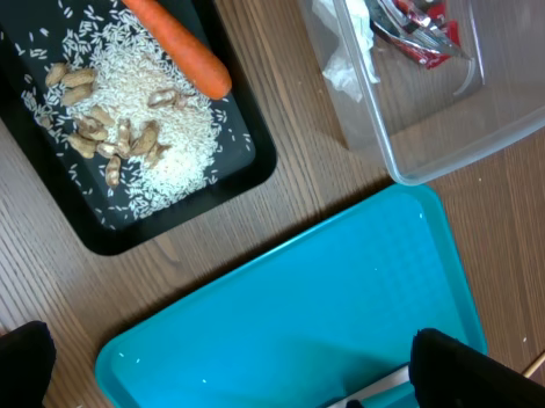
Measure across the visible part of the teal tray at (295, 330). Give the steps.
True span ~ 42.4 cm
Edge pixels: (100, 385), (460, 262)
Span in the image = sqrt((460 - 100)**2 + (385 - 262)**2) = 380 px
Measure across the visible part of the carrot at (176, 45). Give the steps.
True span ~ 2.4 cm
Edge pixels: (168, 54), (189, 33)
Span in the image = sqrt((189 - 168)**2 + (54 - 33)**2) = 30 px
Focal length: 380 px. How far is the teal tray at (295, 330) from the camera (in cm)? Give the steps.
Distance from the camera = focal length * true span / span in the image = 380 * 42.4 / 380 = 42.4 cm
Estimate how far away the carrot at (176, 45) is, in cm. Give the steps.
Distance from the camera = focal length * true span / span in the image = 380 * 2.4 / 30 = 30.4 cm
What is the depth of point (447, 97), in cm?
38.4
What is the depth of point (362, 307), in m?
0.436
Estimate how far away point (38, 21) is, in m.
0.301
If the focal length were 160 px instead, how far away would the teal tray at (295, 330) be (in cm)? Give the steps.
Distance from the camera = focal length * true span / span in the image = 160 * 42.4 / 380 = 17.9 cm
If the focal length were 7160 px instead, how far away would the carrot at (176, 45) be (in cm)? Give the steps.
Distance from the camera = focal length * true span / span in the image = 7160 * 2.4 / 30 = 572.8 cm
